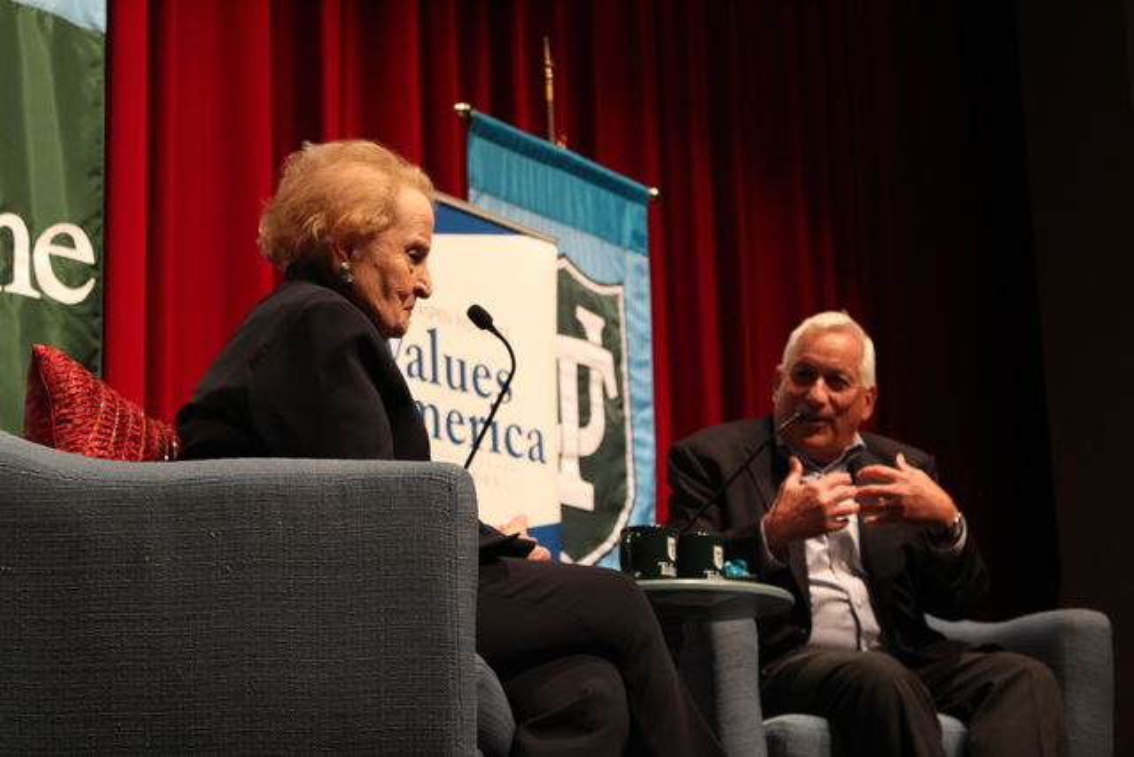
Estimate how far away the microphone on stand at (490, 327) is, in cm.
247.3
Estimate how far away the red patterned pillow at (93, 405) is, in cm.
197.9
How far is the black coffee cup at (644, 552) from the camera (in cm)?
243.0
